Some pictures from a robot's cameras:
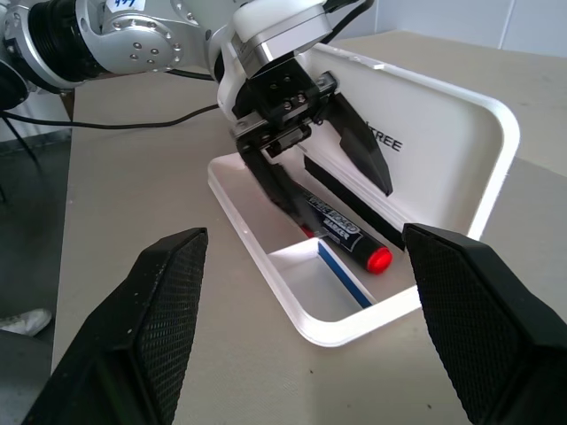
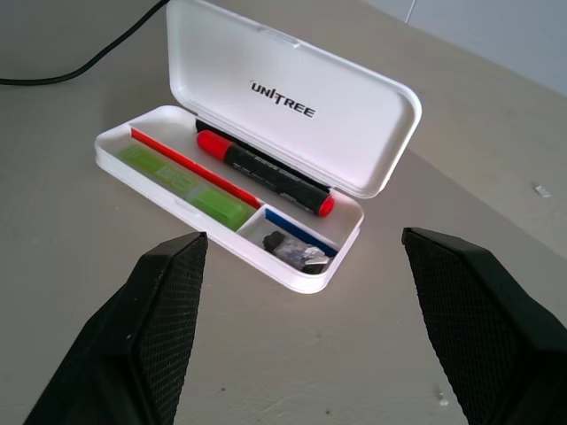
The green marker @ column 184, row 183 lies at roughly 0.24 m from the camera.
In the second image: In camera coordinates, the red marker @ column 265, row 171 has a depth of 0.26 m.
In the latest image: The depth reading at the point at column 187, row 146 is 0.28 m.
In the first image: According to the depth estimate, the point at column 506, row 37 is 0.61 m from the camera.
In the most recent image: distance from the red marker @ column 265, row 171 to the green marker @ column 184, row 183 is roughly 0.06 m
